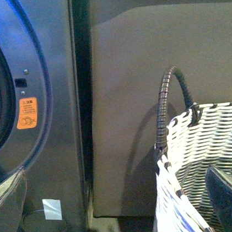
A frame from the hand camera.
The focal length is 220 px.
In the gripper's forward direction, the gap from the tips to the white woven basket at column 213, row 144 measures 0.265 metres.
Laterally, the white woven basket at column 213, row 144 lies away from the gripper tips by 0.222 metres right.
